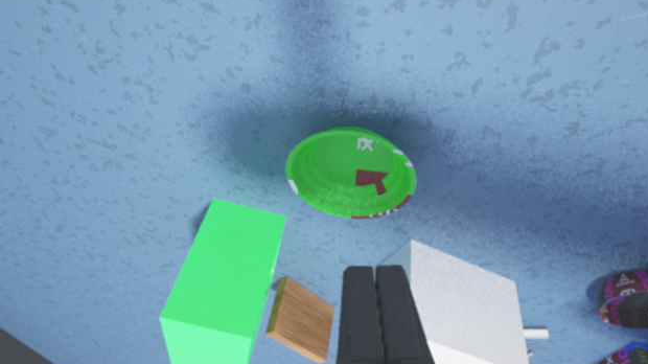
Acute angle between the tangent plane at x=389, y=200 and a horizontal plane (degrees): 56 deg
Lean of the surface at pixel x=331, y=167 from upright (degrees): 90 deg
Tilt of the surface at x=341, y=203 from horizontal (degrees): 55 deg
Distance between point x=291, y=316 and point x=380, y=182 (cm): 14 cm
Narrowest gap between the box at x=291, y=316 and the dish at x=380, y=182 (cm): 11 cm
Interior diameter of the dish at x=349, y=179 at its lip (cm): 6 cm
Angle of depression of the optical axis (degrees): 40 deg
